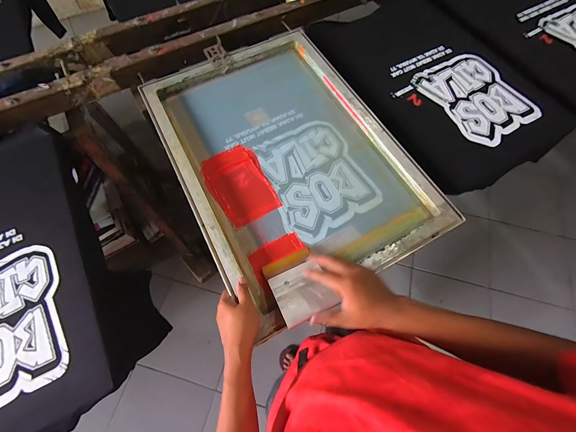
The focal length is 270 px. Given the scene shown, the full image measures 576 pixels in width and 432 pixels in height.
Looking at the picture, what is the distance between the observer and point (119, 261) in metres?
1.01

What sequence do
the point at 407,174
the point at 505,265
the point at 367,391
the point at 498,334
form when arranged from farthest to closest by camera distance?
the point at 505,265 > the point at 407,174 > the point at 498,334 > the point at 367,391

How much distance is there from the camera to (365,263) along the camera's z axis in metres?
0.50

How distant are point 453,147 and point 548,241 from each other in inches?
51.41

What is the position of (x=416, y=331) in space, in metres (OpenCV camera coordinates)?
(0.176, 0.158, 0.370)

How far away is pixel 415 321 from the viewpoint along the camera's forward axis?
376mm

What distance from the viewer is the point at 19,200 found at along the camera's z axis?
1.879 ft

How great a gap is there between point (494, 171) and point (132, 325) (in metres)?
0.88

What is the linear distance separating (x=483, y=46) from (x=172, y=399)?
176.1 centimetres

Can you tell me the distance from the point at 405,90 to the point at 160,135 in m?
0.62

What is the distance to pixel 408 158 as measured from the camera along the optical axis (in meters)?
0.59

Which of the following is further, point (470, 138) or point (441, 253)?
point (441, 253)

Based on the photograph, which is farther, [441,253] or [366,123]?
[441,253]

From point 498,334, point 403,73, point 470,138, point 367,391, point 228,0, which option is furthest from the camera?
point 228,0

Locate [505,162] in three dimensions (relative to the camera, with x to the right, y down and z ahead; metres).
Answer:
(0.512, -0.126, 0.638)

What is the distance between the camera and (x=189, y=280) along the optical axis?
138.5 cm

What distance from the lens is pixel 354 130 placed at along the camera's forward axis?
25.84 inches

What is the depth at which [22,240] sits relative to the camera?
545mm

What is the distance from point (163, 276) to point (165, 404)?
0.56 m

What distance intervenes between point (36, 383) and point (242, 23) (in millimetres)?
908

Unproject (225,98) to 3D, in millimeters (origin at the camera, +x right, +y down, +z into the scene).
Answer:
(-159, -299, 690)

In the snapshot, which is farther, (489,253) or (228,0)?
(489,253)

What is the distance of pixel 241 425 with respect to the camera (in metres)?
0.35
